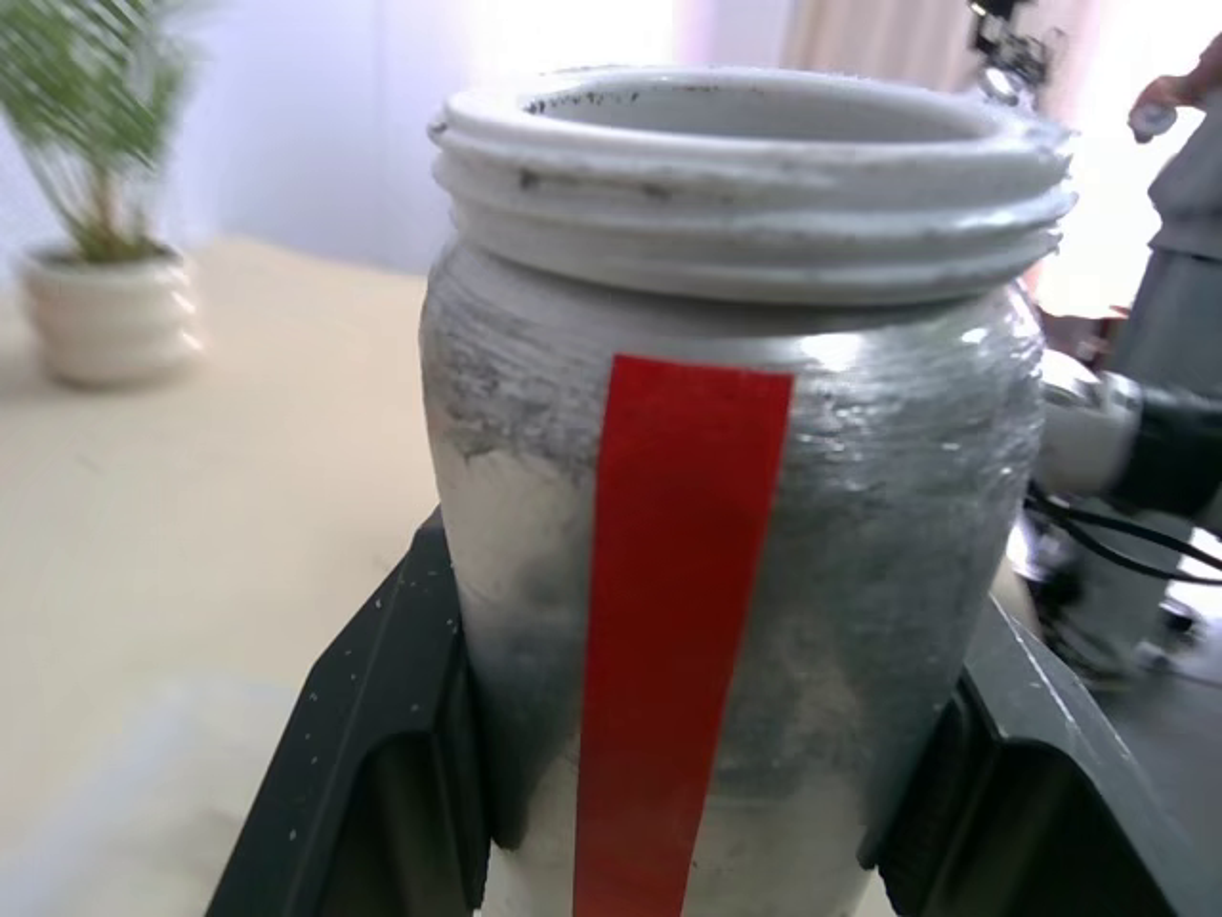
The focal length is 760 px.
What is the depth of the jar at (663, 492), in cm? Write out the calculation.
True size ≈ 4.6 cm
Opposite edges: (440, 492), (1022, 492)
Size in pixels = 1022 - 440 = 582 px
Distance = focal length * true size / size in pixels = 760 * 4.6 / 582 = 6.0 cm
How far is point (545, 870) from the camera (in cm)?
6.9
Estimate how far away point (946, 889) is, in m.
0.064
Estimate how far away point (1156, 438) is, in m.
0.324
